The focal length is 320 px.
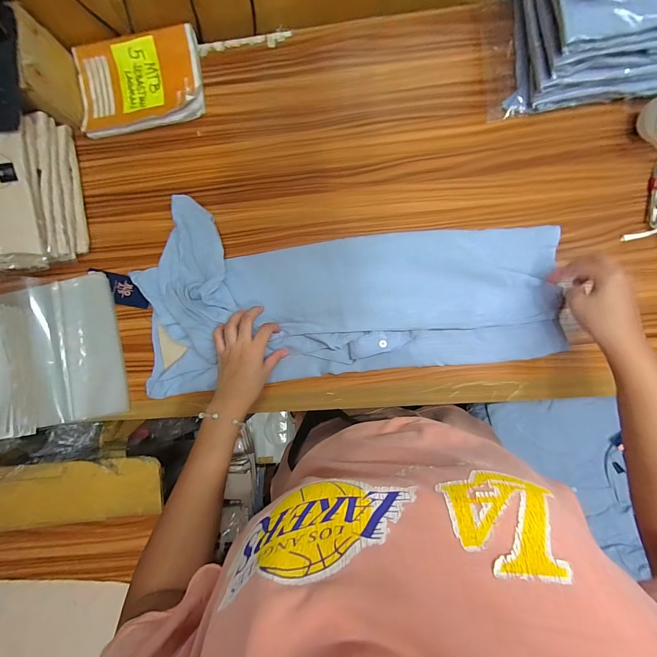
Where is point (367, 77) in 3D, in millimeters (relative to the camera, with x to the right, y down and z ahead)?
(61, -390, 492)

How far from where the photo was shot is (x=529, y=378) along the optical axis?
460mm

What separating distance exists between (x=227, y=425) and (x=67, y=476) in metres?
0.341

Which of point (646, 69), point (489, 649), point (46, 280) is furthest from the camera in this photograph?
point (46, 280)

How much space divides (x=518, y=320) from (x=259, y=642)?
462mm

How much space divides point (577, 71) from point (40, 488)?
1015mm

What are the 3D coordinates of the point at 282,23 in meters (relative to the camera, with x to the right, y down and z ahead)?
(-0.075, -0.498, 0.516)

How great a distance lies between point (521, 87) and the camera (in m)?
0.466

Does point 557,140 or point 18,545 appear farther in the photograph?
point 18,545

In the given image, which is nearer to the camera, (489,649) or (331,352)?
(489,649)

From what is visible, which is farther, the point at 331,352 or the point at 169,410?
the point at 169,410

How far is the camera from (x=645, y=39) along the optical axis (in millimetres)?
376

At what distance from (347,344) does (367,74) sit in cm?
42.0

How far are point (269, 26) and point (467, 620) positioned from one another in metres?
0.752

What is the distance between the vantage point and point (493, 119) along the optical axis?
47.8 cm

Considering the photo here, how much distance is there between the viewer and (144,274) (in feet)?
1.643

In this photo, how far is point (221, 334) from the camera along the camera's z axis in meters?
0.456

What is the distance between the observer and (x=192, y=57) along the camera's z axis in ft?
1.697

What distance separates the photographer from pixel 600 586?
0.163 meters

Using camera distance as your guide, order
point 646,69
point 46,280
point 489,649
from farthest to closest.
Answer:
point 46,280, point 646,69, point 489,649

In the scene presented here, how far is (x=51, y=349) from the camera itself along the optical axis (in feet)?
1.669

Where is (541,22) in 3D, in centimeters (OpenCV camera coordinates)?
(28.2, -40.5, 41.9)

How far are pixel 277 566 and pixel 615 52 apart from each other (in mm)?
644
